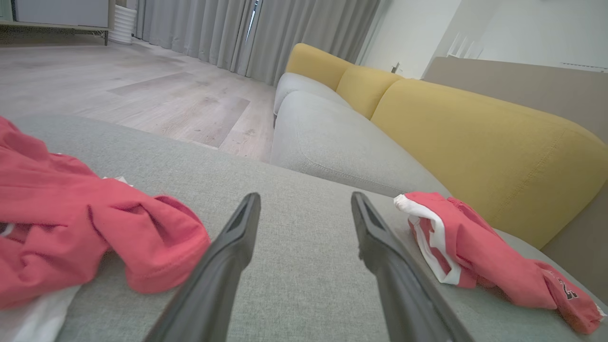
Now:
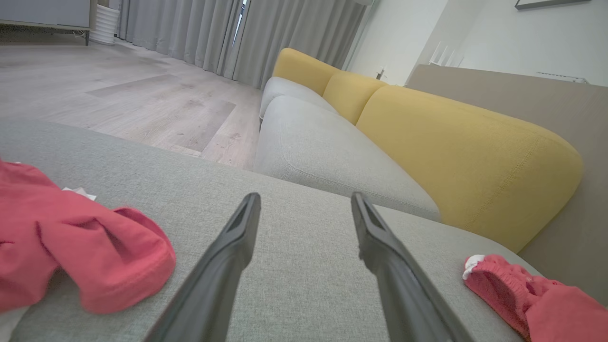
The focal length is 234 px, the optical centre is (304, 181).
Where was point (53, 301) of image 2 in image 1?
[102, 281]
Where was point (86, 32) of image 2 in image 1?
[105, 32]
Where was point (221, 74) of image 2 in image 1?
[235, 71]
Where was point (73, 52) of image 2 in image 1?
[93, 52]
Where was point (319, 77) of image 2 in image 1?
[333, 72]
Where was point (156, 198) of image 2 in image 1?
[188, 188]
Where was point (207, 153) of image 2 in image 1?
[224, 149]
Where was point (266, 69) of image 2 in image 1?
[279, 65]
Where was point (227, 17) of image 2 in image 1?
[240, 15]
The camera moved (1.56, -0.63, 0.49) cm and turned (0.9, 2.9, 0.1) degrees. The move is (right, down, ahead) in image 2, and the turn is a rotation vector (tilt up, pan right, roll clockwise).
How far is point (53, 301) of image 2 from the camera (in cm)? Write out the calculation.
Same point in image 1: (102, 281)
Lens distortion: too large to triangulate
Estimated depth ~ 13.4 cm
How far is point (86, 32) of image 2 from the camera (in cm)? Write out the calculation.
Same point in image 1: (105, 32)
Lens distortion: too large to triangulate
Estimated depth ~ 197.0 cm
